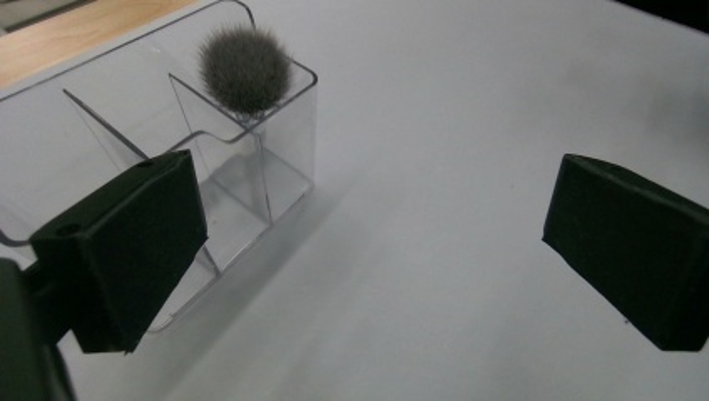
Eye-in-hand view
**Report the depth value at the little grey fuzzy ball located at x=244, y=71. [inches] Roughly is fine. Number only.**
4

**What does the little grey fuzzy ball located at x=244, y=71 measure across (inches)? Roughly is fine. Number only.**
1

